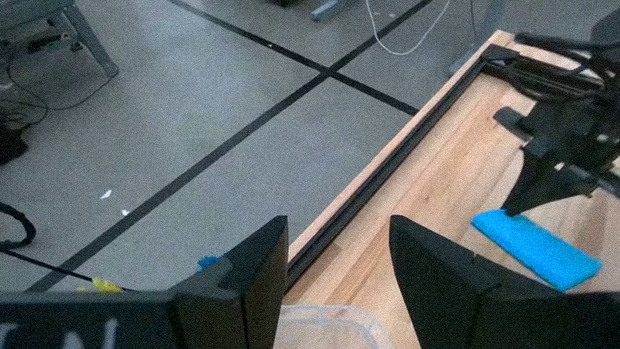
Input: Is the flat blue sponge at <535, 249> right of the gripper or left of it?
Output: Right.
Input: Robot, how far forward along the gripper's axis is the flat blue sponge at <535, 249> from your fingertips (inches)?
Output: 7.8 in.
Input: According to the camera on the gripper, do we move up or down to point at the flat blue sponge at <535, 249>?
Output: Down.
